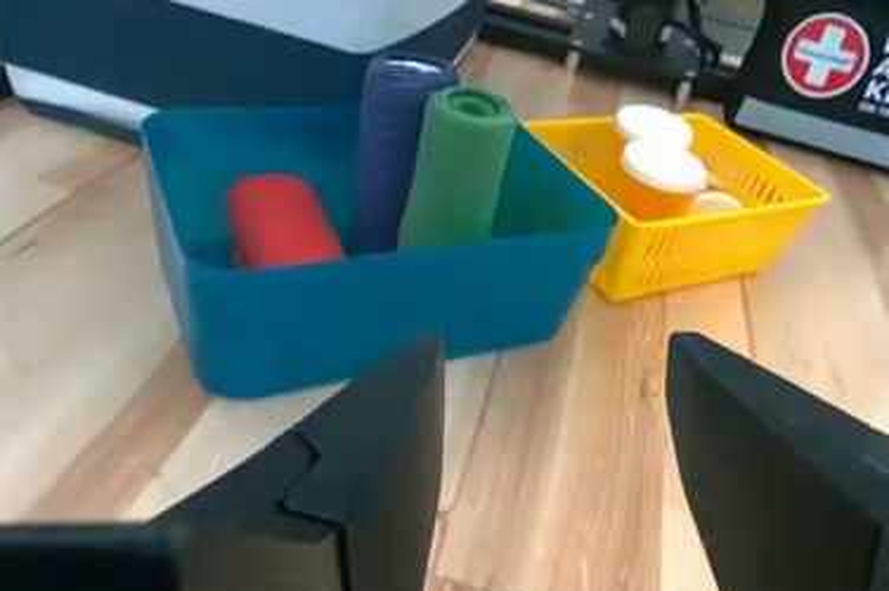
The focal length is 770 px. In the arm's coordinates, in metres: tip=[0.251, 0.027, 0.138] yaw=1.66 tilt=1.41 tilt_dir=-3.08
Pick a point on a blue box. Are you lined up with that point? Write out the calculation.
Blue box: at (398, 147)
Going straight down, the gripper lands: below the picture
Error right in the picture ≈ -0.041 m
Error up in the picture ≈ 0.227 m
Picture right, in the arm's axes = (cos(yaw), sin(yaw)) = (cos(1.66), sin(1.66)) = (-0.089, 0.996)
Picture up, in the arm's axes = (-sin(yaw), cos(yaw)) = (-0.996, -0.089)
Move = error right × picture right + error up × picture up = -0.041 × (-0.089, 0.996) + 0.227 × (-0.996, -0.089) = (-0.222, -0.061) m
New position = tip + move = (0.251, 0.027) + (-0.222, -0.061) = (0.029, -0.034) m
Distance to move = √((-0.222)² + (-0.061)²) = 0.230 m
Lined up (within 0.02 m)? 0.230 ≥ 0.02, so no
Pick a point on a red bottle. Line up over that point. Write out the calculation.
Red bottle: at (284, 223)
Going straight down, the gripper lands: below the picture
Error right in the picture ≈ -0.084 m
Error up in the picture ≈ 0.205 m
Picture right, in the arm's axes = (cos(yaw), sin(yaw)) = (cos(1.66), sin(1.66)) = (-0.089, 0.996)
Picture up, in the arm's axes = (-sin(yaw), cos(yaw)) = (-0.996, -0.089)
Move = error right × picture right + error up × picture up = -0.084 × (-0.089, 0.996) + 0.205 × (-0.996, -0.089) = (-0.197, -0.102) m
New position = tip + move = (0.251, 0.027) + (-0.197, -0.102) = (0.054, -0.075) m
Distance to move = √((-0.197)² + (-0.102)²) = 0.222 m
Lined up to begin with (within 0.02 m)? 0.222 ≥ 0.02, so no
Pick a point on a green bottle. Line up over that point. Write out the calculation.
Green bottle: at (455, 166)
Going straight down, the gripper lands: below the picture
Error right in the picture ≈ -0.016 m
Error up in the picture ≈ 0.196 m
Picture right, in the arm's axes = (cos(yaw), sin(yaw)) = (cos(1.66), sin(1.66)) = (-0.089, 0.996)
Picture up, in the arm's axes = (-sin(yaw), cos(yaw)) = (-0.996, -0.089)
Move = error right × picture right + error up × picture up = -0.016 × (-0.089, 0.996) + 0.196 × (-0.996, -0.089) = (-0.194, -0.033) m
New position = tip + move = (0.251, 0.027) + (-0.194, -0.033) = (0.057, -0.006) m
Distance to move = √((-0.194)² + (-0.033)²) = 0.197 m
Lined up to begin with (within 0.02 m)? 0.197 ≥ 0.02, so no
